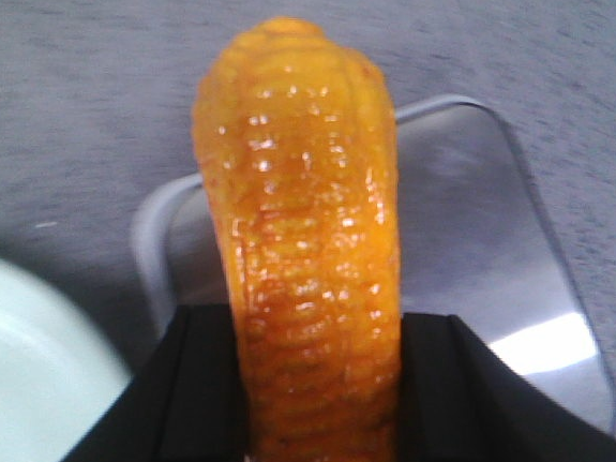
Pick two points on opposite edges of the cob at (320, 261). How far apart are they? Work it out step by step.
Real size ≈ 3.4 cm
Opposite edges: (226, 277), (398, 249)
Size in pixels = √((398 − 226)² + (277 − 249)²) = 174 px
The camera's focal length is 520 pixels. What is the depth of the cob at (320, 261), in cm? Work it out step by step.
Depth = focal length × real size ÷ size in pixels = 520 × 3.4 ÷ 174 = 10.2 cm
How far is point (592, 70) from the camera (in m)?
0.251
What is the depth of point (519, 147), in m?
0.238
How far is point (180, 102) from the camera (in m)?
0.219
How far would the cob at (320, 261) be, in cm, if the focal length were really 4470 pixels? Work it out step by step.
Depth = focal length × real size ÷ size in pixels = 4470 × 3.4 ÷ 174 = 87.3 cm
